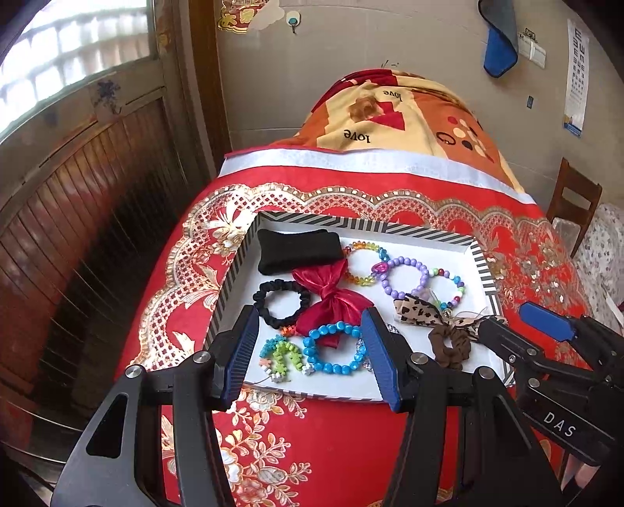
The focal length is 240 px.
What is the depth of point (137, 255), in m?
0.397
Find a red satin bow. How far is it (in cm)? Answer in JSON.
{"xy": [345, 305], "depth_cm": 24.8}
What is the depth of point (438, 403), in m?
0.055
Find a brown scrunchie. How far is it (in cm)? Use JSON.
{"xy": [449, 358], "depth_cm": 20.2}
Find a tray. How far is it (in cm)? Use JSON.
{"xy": [456, 252], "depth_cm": 32.3}
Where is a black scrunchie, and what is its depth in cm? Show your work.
Pixel: (278, 284)
Endpoints: (264, 319), (296, 281)
Size in pixels = sqrt((296 - 264)**2 + (319 - 281)**2) = 50 px
Real size ~ 5.7 cm
Depth = focal length * real size / size in pixels = 240 * 5.7 / 50 = 27.4 cm
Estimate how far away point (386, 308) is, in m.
0.267
